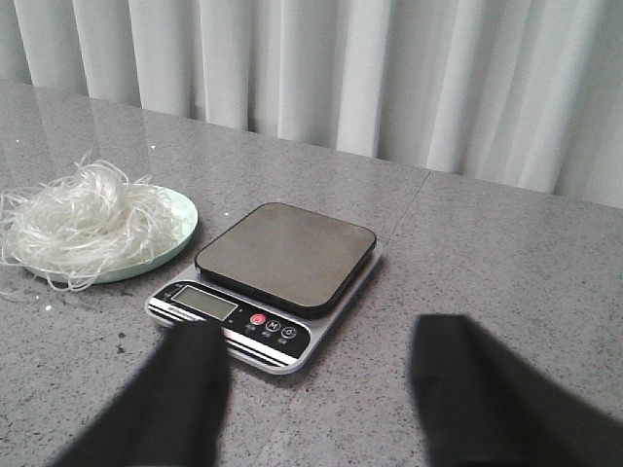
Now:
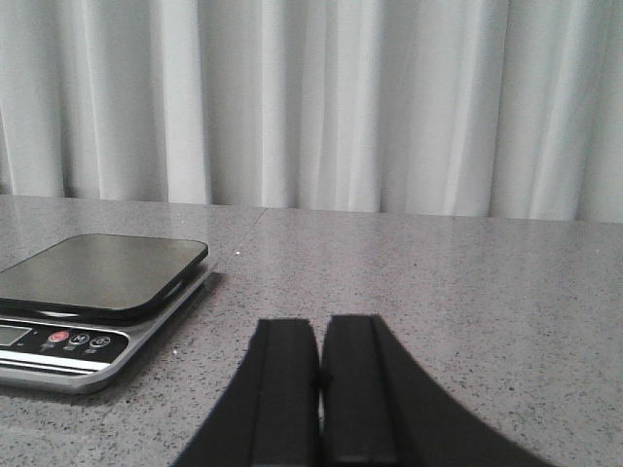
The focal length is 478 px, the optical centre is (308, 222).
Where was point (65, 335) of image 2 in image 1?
[263, 318]
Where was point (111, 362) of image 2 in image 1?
[298, 358]
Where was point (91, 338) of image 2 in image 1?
[281, 326]
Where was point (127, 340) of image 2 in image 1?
[309, 335]
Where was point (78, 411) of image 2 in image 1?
[271, 390]
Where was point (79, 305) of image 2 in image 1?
[274, 294]
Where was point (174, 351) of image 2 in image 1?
[342, 344]
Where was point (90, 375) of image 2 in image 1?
[282, 368]
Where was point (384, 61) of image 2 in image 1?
[601, 27]
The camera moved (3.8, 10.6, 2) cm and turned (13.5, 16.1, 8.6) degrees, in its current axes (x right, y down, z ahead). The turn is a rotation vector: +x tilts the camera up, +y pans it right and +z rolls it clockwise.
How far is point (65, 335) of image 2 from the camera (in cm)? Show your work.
Match in image 1: (263, 318)
Lens distortion: small
Corrected for the turn = (263, 318) rotated by (-13.5, -16.1, -8.6) degrees = (137, 473)
Parallax in y = 473 − 335 = 138 px
Pixels from centre = 473 − 222 = 251 px
Depth = (focal length × move down − pixels from centre × move ahead) / parallax = (478 × 10.6 − 251 × 2) / 138 = (5066.8 − 502) / 138 = 4564.8 / 138 = 33.1 cm
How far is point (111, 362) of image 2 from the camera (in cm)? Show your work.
Match in image 1: (298, 358)
Lens distortion: small
Corrected for the turn = (298, 358) rotated by (-13.5, -16.1, -8.6) degrees = (184, 512)
Parallax in y = 512 − 362 = 150 px
Pixels from centre = 512 − 222 = 290 px
Depth = (focal length × move down − pixels from centre × move ahead) / parallax = (478 × 10.6 − 290 × 2) / 150 = (5066.8 − 580) / 150 = 4486.8 / 150 = 29.9 cm
